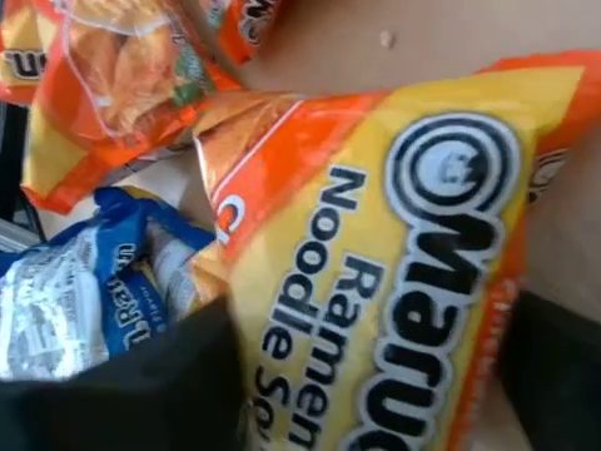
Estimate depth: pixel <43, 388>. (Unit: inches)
Around 1.4in.
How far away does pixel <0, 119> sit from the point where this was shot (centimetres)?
Around 45.2cm.
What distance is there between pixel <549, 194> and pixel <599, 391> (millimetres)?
Around 46mm.
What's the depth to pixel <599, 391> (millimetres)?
Around 61mm.
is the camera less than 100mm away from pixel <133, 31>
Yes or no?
No.
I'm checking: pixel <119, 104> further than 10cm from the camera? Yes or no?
Yes.
